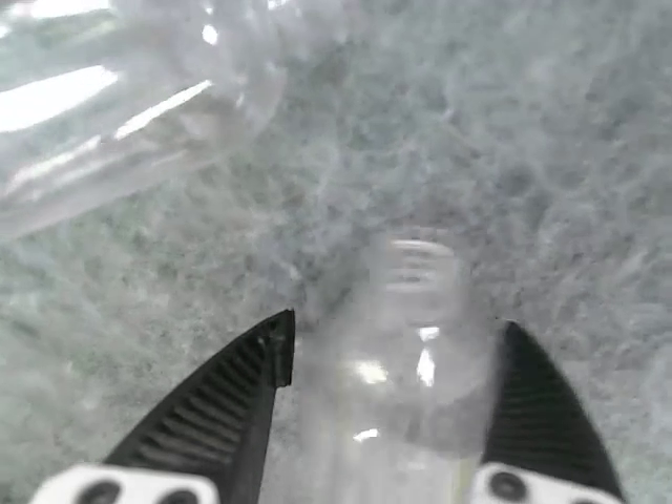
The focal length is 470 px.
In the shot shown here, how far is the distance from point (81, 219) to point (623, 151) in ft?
0.432

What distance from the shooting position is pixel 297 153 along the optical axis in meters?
0.111

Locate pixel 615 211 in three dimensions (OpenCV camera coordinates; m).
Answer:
(0.066, -0.010, 0.116)

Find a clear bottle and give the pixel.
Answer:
(405, 366)

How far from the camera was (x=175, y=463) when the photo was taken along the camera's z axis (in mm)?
80

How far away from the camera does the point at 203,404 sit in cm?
9.4

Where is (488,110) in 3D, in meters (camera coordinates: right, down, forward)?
(0.032, -0.032, 0.107)

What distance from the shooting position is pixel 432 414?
13.2 cm

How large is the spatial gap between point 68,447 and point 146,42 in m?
0.125

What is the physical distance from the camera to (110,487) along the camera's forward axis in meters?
0.071

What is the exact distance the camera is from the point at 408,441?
136mm

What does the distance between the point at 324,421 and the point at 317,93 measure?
90 millimetres

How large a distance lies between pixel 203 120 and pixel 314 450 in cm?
10.1

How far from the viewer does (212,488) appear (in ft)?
0.240

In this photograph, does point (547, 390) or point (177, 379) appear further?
point (177, 379)

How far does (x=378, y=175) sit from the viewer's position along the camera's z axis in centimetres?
11.3

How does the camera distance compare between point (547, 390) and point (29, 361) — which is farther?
point (29, 361)
